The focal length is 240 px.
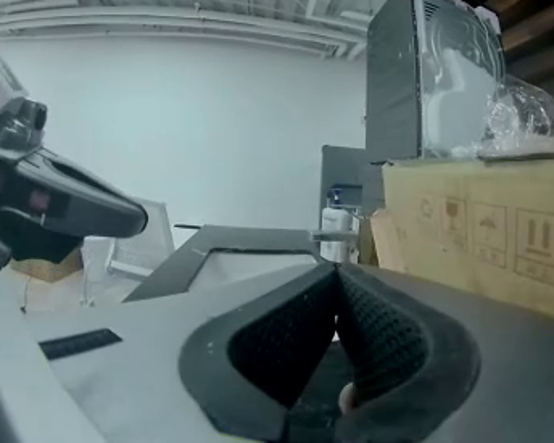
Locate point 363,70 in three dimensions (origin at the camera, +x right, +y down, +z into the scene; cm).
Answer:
(97.8, -177.2, 236.0)

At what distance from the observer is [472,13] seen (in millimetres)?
578

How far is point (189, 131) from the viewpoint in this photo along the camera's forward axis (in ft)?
8.089

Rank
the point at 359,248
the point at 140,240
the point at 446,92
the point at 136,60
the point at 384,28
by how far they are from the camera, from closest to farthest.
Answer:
the point at 359,248
the point at 446,92
the point at 384,28
the point at 140,240
the point at 136,60

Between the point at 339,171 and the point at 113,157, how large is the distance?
247.1cm

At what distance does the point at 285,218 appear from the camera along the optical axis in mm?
2659

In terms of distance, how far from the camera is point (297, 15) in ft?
6.639

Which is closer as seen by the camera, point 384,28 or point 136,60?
point 384,28

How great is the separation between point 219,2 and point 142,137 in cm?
168.3

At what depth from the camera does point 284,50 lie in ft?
7.552

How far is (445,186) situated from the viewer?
0.888 feet

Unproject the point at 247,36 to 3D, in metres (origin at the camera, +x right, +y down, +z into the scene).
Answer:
(-0.419, -1.915, 2.135)

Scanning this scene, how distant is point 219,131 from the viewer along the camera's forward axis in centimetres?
247.3

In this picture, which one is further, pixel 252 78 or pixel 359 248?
pixel 252 78

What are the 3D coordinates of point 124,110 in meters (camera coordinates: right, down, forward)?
(-1.743, -1.094, 2.404)

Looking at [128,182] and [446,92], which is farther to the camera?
[128,182]

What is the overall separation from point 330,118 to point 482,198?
254.8cm

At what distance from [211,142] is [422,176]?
2.474 metres

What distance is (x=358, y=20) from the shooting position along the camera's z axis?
1.642 m

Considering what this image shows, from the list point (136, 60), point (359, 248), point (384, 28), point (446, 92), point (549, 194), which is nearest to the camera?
point (549, 194)

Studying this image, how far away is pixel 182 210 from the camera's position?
2637mm

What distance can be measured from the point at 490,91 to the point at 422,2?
1.557 feet

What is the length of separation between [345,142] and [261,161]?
37.64 inches
